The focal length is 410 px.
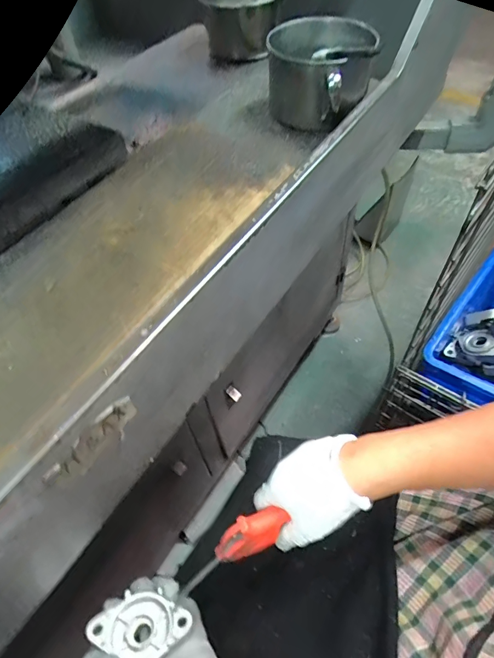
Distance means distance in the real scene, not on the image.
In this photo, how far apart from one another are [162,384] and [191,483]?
76.1 cm

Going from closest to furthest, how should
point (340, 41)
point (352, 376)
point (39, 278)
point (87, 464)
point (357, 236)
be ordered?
point (87, 464) < point (39, 278) < point (340, 41) < point (352, 376) < point (357, 236)

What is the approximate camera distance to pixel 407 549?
16.58 inches

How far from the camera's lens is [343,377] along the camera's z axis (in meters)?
1.274

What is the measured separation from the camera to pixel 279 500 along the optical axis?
372 millimetres

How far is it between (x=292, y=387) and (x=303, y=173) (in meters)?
0.879

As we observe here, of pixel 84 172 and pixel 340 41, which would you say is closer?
pixel 84 172

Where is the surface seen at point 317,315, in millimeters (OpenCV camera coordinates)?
(193, -37, 1113)

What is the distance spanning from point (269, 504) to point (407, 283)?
131.2 cm

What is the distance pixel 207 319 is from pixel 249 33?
555 mm

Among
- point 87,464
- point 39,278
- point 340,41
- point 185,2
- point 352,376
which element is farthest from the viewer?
point 352,376

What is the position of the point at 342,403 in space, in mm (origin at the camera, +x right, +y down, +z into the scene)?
(293, 230, 1248)

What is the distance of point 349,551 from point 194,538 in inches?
25.89

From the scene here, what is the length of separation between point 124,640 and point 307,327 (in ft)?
2.583

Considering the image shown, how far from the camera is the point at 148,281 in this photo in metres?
0.372

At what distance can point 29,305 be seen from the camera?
14.24 inches

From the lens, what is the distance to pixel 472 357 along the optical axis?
755 mm

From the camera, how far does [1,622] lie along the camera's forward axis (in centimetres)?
30.4

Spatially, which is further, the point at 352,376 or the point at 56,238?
the point at 352,376

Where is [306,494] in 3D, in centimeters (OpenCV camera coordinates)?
(5.3, 14.7, 36.0)

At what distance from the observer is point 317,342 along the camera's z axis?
4.257ft

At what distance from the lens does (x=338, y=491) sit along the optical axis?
1.127ft

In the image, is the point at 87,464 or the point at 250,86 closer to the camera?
the point at 87,464
